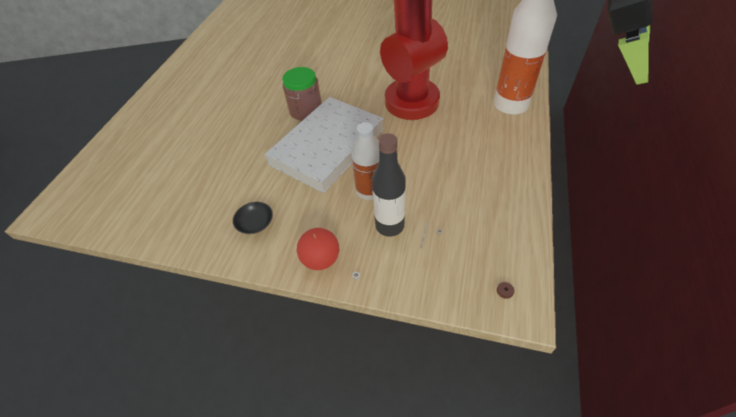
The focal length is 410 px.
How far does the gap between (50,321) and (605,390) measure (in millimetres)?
1858

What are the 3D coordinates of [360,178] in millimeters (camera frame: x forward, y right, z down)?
(838, -15, -61)

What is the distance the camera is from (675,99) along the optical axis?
98.5 centimetres

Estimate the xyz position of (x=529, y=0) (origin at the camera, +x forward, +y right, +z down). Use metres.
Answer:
(0.843, 0.330, -0.424)

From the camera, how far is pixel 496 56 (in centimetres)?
119.3

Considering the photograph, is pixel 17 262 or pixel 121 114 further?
pixel 17 262

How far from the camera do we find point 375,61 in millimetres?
1210

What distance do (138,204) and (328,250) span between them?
1.568ft

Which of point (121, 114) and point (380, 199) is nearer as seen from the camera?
point (380, 199)

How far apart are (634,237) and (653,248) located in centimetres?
11.2

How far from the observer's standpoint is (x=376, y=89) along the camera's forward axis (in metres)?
1.127

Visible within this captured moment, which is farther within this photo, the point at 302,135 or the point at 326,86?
the point at 326,86

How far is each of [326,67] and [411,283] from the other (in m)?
0.735

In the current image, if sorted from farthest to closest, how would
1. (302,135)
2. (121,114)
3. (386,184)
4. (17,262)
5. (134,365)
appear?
1. (17,262)
2. (134,365)
3. (121,114)
4. (302,135)
5. (386,184)

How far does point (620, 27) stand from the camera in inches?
21.04

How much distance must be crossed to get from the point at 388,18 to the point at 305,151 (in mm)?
682

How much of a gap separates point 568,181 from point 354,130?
121.6cm

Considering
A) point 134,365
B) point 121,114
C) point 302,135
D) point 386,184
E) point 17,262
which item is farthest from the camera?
point 17,262

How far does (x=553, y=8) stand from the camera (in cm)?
84.8

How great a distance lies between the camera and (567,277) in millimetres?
1525

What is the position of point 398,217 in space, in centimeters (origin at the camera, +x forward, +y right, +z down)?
(78.3, 5.8, 1.7)

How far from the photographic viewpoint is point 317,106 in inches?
40.95

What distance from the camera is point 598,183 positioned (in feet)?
4.651
